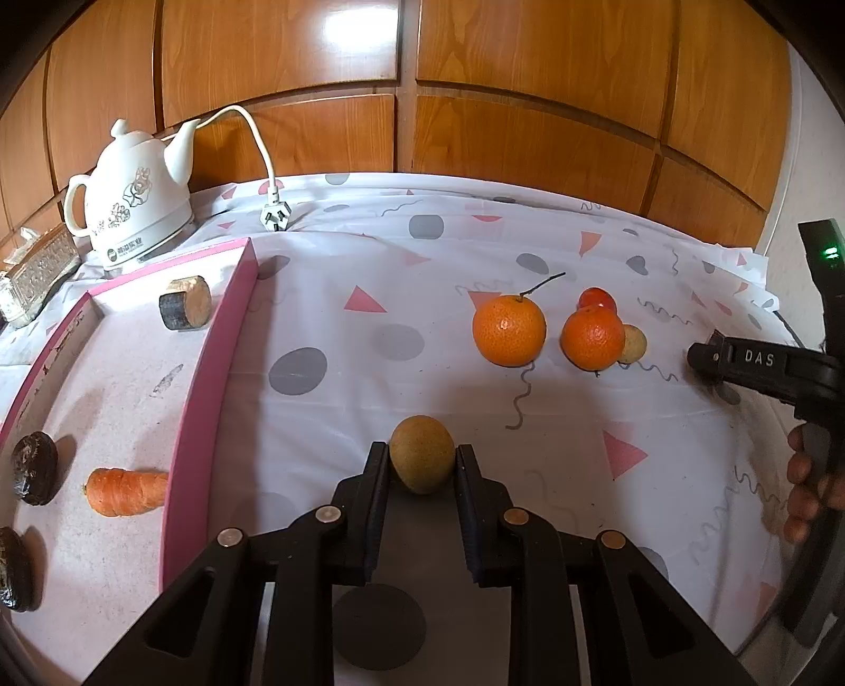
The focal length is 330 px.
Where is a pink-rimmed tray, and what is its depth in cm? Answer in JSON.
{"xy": [212, 370], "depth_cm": 12.1}
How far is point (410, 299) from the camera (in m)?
0.204
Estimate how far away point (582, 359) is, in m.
0.163
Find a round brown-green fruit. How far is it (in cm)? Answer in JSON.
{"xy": [421, 467], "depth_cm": 10.4}
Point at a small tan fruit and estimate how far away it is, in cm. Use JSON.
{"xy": [634, 343], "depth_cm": 16.8}
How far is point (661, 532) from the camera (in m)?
0.099
